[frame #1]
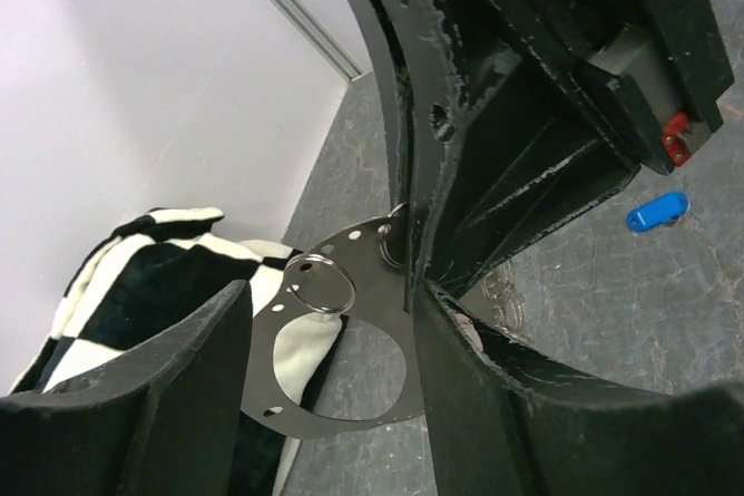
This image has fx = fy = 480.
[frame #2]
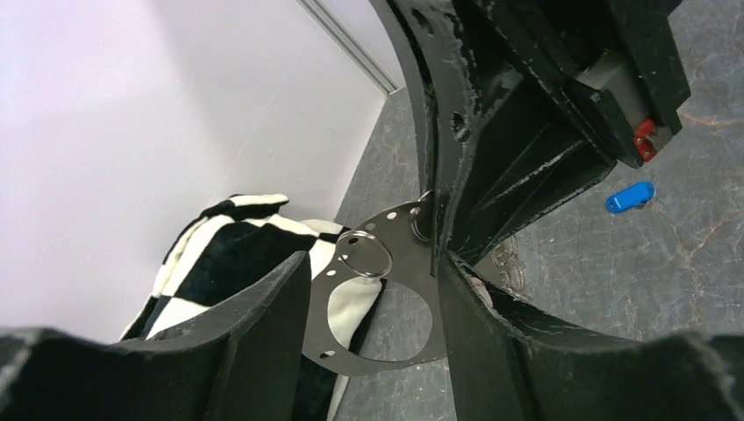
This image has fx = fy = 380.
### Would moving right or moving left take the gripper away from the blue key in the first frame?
left

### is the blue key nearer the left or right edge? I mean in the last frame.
right

